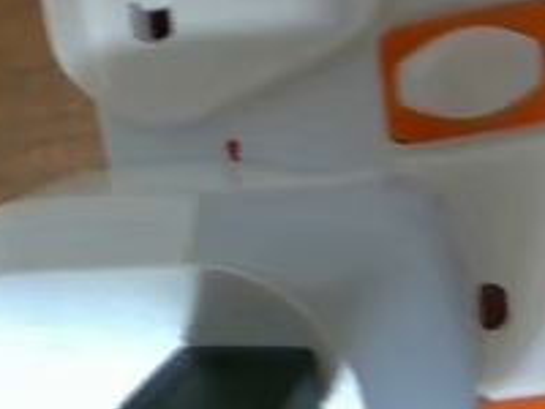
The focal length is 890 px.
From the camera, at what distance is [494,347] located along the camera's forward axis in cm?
13.1

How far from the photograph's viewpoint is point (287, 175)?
0.121 meters

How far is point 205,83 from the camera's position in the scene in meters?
0.126

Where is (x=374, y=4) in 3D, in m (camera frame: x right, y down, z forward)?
(0.012, -0.025, 0.119)

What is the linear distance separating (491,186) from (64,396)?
6.3 centimetres

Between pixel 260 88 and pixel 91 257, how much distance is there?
3.6cm

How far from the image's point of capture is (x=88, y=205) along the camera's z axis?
0.362 feet

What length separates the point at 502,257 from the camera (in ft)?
0.421

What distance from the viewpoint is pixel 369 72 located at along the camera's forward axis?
123 mm

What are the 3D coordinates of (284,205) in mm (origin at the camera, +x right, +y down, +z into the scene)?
(1, 0, 105)

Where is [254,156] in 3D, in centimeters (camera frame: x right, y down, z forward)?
(-0.3, -0.7, 12.9)

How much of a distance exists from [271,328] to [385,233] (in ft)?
0.053

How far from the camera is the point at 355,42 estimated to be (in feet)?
0.398

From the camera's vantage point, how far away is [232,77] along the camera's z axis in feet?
0.411

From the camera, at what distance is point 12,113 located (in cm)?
16.8
